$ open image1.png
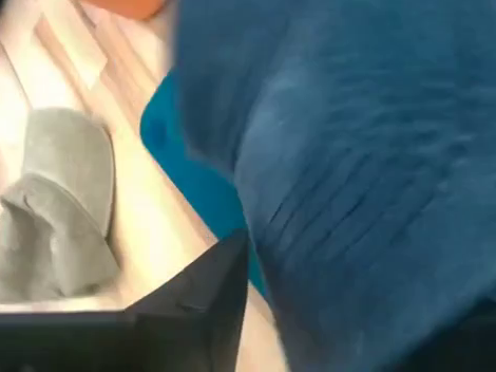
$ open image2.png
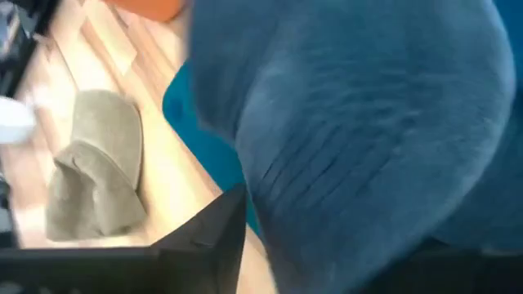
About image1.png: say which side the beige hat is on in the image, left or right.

Left.

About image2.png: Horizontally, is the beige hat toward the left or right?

Left.

